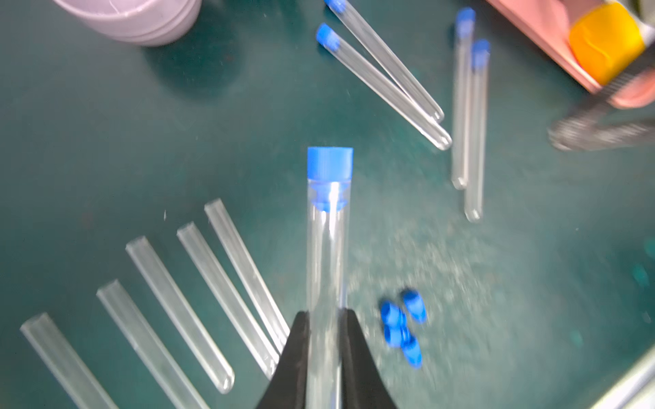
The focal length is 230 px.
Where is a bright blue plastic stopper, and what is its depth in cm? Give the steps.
Position in the image: (396, 335)
Edge pixels: (384, 336), (410, 338)
Span in pixels = √((410 − 384)² + (338 − 336)²) = 26 px
Real span ≈ 2.4 cm
Distance = focal length × real span ÷ span in pixels = 230 × 2.4 ÷ 26 = 21.2 cm
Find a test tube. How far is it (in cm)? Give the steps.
Position in the image: (351, 58)
Edge pixels: (318, 28), (449, 145)
Span in pixels = √((449 − 318)² + (145 − 28)²) = 176 px
Real span ≈ 16.3 cm
Distance = focal length × real span ÷ span in pixels = 230 × 16.3 ÷ 176 = 21.3 cm
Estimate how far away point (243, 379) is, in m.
0.206
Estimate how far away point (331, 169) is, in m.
0.078
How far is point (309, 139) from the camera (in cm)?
21.8
